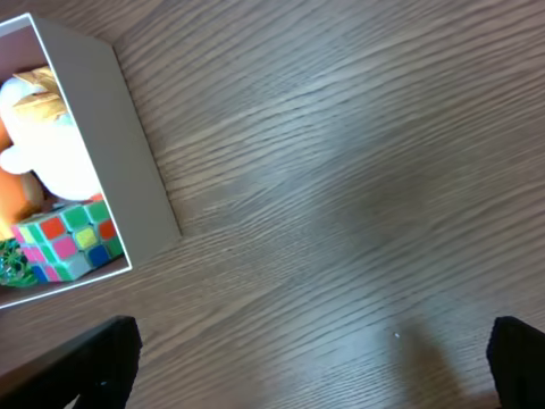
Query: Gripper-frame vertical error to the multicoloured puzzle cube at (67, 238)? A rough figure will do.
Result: Down: 8 centimetres.
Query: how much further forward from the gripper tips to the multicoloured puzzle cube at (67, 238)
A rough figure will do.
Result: Around 19 centimetres.
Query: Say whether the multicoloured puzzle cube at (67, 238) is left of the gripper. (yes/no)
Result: Yes.
